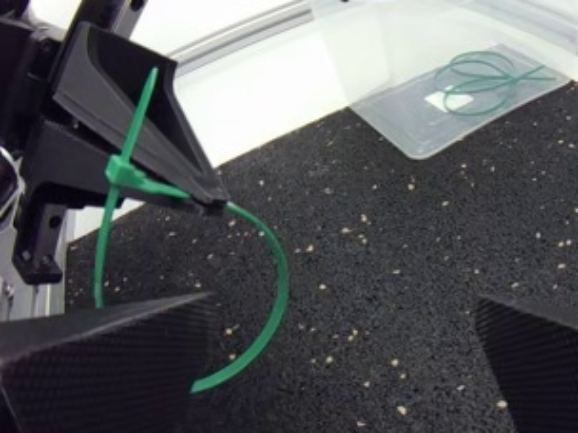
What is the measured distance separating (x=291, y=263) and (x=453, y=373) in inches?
5.96

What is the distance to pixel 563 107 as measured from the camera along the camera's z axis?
36.5cm

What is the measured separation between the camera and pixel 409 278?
29.4 centimetres

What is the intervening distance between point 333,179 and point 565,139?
223 millimetres

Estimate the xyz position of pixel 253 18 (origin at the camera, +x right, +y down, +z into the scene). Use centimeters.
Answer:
(-7.3, -36.2, 73.6)

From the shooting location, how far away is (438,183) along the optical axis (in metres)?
0.349

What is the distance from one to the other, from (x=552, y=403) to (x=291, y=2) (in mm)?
804

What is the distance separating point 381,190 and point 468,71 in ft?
0.423

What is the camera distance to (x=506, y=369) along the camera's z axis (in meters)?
0.082

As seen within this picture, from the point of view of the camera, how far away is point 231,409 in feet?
0.872

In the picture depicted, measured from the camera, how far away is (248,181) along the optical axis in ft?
1.400

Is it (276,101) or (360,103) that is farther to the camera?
(276,101)

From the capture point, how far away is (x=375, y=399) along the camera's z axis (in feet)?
0.792

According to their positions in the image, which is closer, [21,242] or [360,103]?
[21,242]

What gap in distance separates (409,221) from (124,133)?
0.251 metres

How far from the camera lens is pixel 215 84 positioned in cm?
64.8

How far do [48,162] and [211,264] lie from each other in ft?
0.762

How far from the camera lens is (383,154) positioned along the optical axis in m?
0.397

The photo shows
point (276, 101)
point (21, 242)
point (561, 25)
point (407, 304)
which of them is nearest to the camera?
point (21, 242)

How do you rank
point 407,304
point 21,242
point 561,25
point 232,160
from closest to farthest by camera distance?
1. point 21,242
2. point 407,304
3. point 561,25
4. point 232,160

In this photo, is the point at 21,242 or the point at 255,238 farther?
the point at 255,238

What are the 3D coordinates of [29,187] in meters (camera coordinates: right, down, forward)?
(-0.103, -0.010, 0.149)

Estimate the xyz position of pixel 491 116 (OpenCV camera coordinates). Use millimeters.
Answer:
(194, -96, 378)
